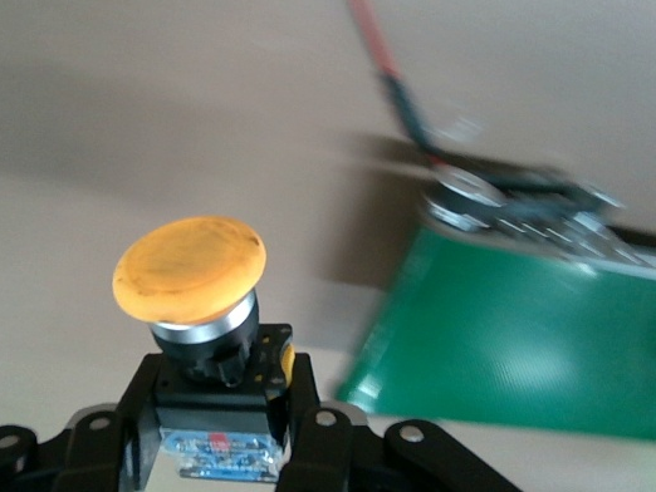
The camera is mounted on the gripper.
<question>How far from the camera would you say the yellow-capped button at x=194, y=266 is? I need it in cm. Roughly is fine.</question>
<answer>Estimated at 12 centimeters.</answer>
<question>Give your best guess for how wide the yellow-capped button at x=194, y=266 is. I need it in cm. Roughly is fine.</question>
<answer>Roughly 4 centimeters.</answer>
